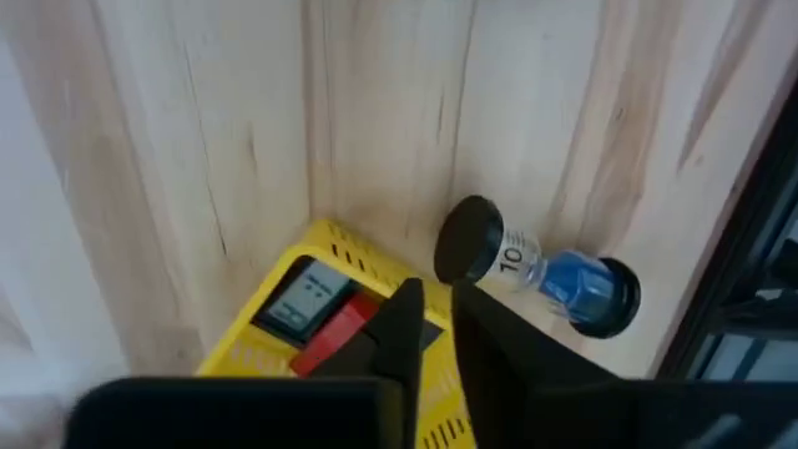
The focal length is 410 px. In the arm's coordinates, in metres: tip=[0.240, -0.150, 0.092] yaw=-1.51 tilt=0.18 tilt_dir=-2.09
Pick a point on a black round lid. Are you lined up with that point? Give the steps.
Black round lid: pixel (471, 230)
Spot straight below the gripper: (389, 173)
Offset right in the image ≈ 0.034 m
Offset up in the image ≈ -0.020 m
Image right, in the arm's axes = (cos(yaw), sin(yaw)) = (cos(-1.51), sin(-1.51)) = (0.061, -0.998)
Image up, in the arm's axes = (-sin(yaw), cos(yaw)) = (0.998, 0.061)
Move = offset right × image right + offset up × image up = 0.034 × (0.061, -0.998) + (-0.020) × (0.998, 0.061) = (-0.018, -0.035) m
New position = tip + move = (0.240, -0.150) + (-0.018, -0.035) = (0.222, -0.185) m
Distance to move = √((-0.018)² + (-0.035)²) = 0.039 m
Lined up (within 0.02 m)? 0.039 ≥ 0.02, so no
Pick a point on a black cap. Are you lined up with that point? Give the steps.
Black cap: pixel (621, 312)
Spot straight below the gripper: (389, 173)
Offset right in the image ≈ 0.117 m
Offset up in the image ≈ -0.069 m
Image right, in the arm's axes = (cos(yaw), sin(yaw)) = (cos(-1.51), sin(-1.51)) = (0.061, -0.998)
Image up, in the arm's axes = (-sin(yaw), cos(yaw)) = (0.998, 0.061)
Move = offset right × image right + offset up × image up = 0.117 × (0.061, -0.998) + (-0.069) × (0.998, 0.061) = (-0.062, -0.121) m
New position = tip + move = (0.240, -0.150) + (-0.062, -0.121) = (0.178, -0.271) m
Distance to move = √((-0.062)² + (-0.121)²) = 0.136 m
Lined up (within 0.02 m)? 0.136 ≥ 0.02, so no
